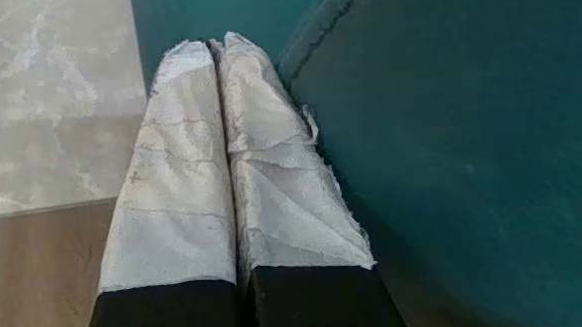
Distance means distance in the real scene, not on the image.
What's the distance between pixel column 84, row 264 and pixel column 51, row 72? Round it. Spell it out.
Thirty-five centimetres
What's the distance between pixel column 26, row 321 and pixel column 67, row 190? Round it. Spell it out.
Nineteen centimetres
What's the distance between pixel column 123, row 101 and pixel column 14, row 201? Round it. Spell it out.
Twenty-four centimetres
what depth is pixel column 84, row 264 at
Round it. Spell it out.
Eighty-four centimetres
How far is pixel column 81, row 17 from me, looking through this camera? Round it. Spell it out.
One hundred nine centimetres
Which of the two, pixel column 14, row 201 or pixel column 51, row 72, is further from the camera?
Pixel column 51, row 72
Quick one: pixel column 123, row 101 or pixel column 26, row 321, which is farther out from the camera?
Pixel column 123, row 101
